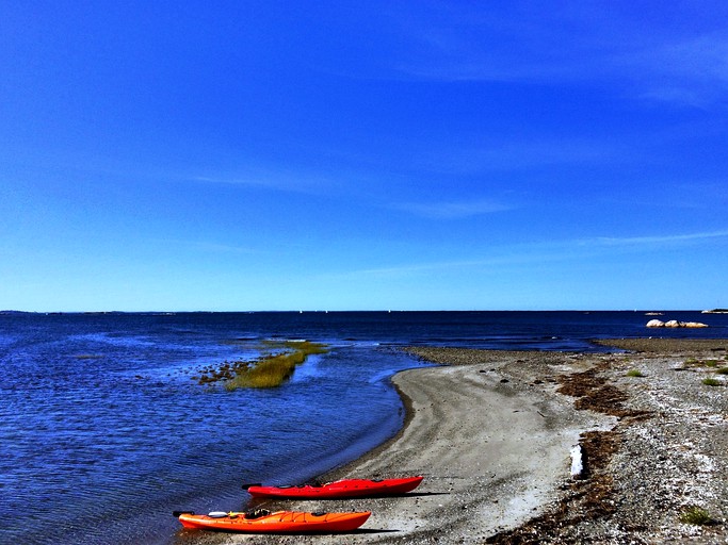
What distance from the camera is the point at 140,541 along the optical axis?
13.1 meters

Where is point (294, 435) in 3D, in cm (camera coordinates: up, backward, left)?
(-842, -2411, 355)

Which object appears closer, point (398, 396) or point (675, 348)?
point (398, 396)

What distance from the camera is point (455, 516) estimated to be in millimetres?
13146

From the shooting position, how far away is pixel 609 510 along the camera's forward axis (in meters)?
12.4

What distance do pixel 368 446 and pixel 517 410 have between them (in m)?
10.3

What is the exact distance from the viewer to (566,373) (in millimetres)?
42142

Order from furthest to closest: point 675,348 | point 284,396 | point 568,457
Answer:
point 675,348 > point 284,396 > point 568,457

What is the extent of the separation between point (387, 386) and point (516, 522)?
28.4 metres

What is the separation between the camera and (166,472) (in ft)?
61.2

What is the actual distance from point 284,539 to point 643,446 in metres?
13.6

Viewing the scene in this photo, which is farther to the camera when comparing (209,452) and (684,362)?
(684,362)

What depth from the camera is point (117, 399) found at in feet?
113

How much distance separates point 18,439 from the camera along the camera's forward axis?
23518mm

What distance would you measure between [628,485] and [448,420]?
13.0 m

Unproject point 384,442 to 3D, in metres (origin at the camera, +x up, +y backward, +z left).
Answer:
(-8.34, -22.99, -0.99)

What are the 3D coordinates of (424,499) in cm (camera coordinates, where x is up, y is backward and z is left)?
(-711, -1465, -189)

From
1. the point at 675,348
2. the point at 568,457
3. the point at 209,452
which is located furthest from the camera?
the point at 675,348

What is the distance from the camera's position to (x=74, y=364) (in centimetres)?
5708

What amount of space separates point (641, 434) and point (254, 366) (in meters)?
41.5

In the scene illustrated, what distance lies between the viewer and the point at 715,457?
15436mm

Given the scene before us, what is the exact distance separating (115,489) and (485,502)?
1286 centimetres

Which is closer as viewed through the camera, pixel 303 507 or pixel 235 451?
pixel 303 507
